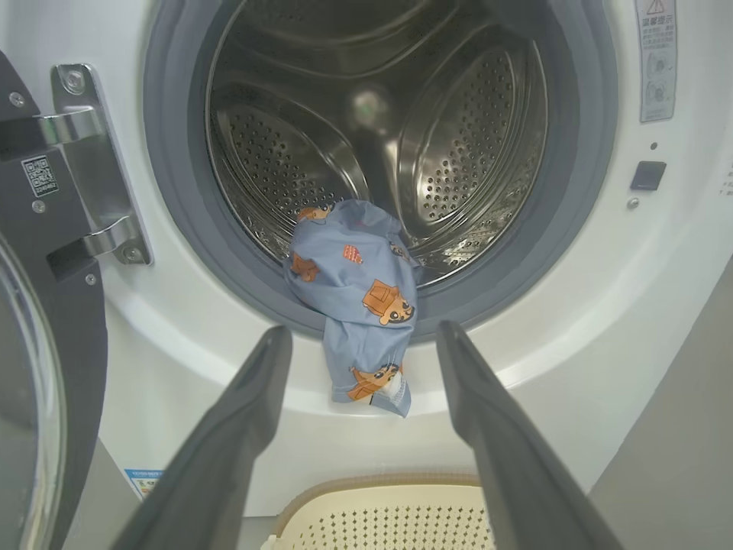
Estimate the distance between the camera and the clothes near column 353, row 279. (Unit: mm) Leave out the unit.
337

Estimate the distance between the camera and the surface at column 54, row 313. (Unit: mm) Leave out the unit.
220

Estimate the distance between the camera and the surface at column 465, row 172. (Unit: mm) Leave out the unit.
658

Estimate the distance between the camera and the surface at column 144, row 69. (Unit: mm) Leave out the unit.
242

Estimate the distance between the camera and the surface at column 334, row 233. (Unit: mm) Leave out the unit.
377

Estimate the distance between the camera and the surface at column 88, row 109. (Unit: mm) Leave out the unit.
241

